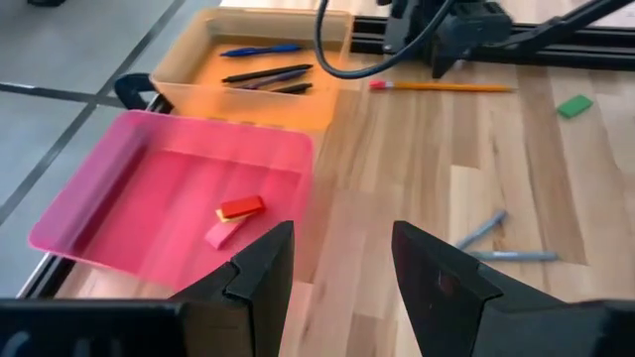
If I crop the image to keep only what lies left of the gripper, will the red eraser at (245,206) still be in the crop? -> yes
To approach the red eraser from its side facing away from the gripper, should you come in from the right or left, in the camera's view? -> left
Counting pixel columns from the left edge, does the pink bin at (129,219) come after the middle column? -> no
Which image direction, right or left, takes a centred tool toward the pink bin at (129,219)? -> left
